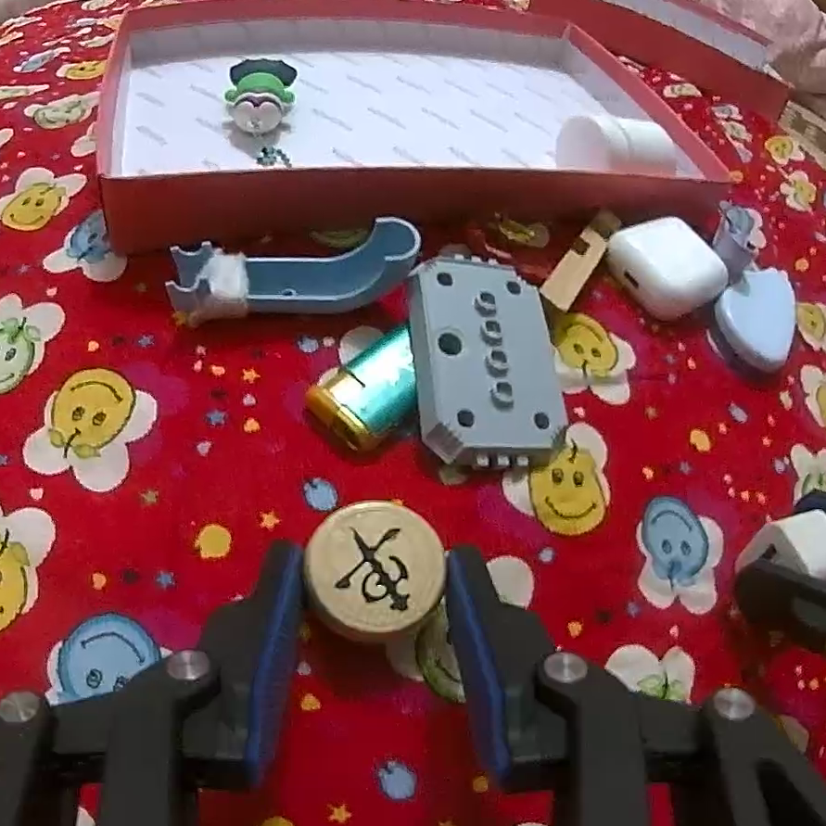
Tapping the red box at (626, 11) on its left edge sends it which way, toward the centre or away from the centre of the image?
away from the centre
Which way should I slide the crop box to centre the red box at (626, 11), left or right?
right
